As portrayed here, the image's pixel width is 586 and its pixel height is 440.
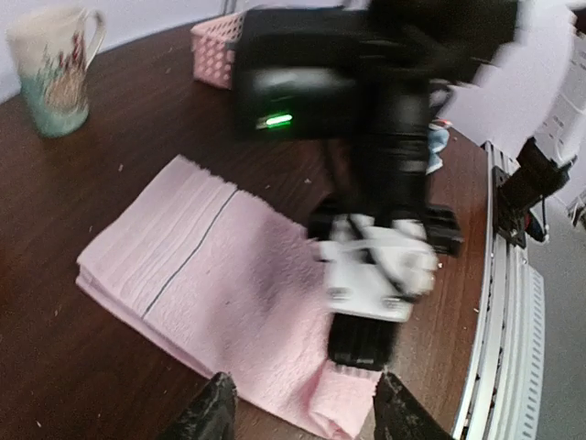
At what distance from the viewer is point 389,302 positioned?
0.435 feet

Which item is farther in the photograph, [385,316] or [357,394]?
[357,394]

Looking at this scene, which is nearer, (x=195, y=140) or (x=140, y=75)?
(x=195, y=140)

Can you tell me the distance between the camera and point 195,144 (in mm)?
333

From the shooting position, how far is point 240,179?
0.320 metres

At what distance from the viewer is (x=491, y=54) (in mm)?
110

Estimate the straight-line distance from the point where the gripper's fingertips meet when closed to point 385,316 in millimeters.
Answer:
53

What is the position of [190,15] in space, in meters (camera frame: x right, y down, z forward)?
(-0.259, -0.505, 0.575)

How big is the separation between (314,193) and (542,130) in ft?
1.144

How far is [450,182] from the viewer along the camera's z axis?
17.31 inches

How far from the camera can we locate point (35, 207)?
0.740 feet

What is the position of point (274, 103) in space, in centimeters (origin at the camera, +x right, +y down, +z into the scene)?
(-1.2, -5.5, 12.8)

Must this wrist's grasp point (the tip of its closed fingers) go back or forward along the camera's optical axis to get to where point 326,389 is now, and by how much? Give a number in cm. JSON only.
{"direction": "forward", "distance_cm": 9.4}

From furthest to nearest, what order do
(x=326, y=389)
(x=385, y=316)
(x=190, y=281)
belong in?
(x=190, y=281) > (x=326, y=389) > (x=385, y=316)

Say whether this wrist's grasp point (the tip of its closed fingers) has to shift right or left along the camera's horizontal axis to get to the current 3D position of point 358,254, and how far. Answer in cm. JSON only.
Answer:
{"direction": "right", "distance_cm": 2.7}

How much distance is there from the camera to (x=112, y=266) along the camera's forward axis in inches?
8.62

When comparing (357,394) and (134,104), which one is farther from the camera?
(134,104)

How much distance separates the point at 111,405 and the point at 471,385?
0.316 meters

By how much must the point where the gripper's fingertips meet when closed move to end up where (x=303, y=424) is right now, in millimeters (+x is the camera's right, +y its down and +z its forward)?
(1, 89, 101)

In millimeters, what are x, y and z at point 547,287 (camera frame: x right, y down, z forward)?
(382, 90, 367)

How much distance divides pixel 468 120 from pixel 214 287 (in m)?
0.648

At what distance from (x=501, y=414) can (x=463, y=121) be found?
1.963 feet

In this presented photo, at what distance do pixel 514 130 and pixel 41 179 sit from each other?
33.26 inches

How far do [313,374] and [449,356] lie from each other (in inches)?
5.65

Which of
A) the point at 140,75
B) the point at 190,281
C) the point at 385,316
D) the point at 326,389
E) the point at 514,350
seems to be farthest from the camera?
the point at 140,75

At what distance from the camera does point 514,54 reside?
456mm

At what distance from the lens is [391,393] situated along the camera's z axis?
0.076 m
